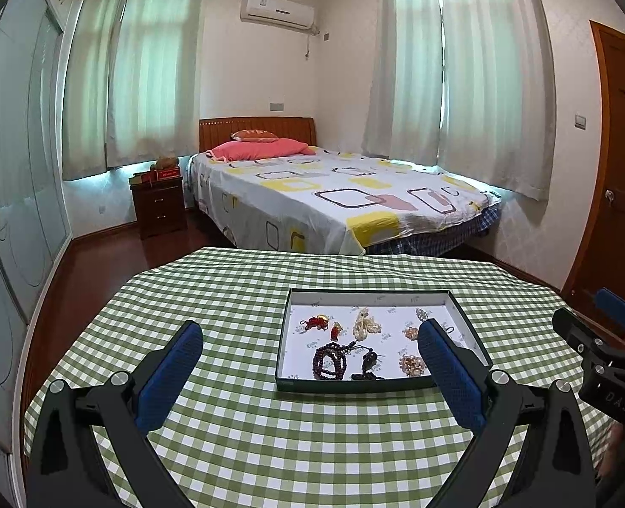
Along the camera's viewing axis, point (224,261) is 27.2 in out.
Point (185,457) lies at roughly 8.5 in from the camera.
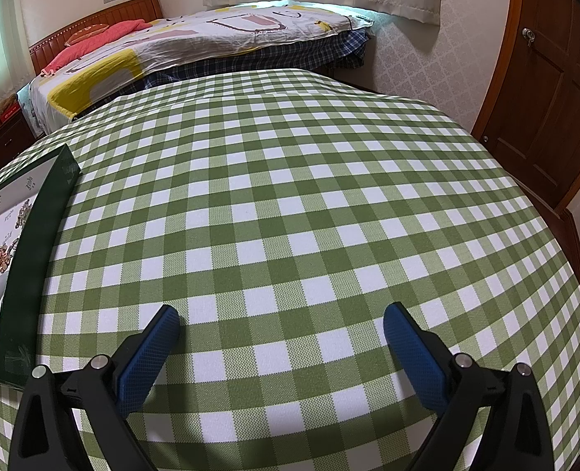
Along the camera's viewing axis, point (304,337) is 4.3 in out.
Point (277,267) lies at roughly 5.1 in from the camera.
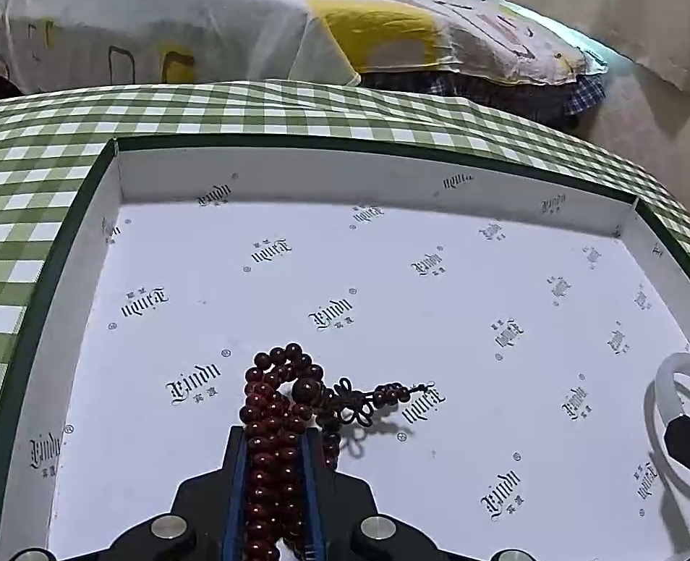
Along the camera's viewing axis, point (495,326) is 7.4 in out.
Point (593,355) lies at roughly 7.4 in from the camera.
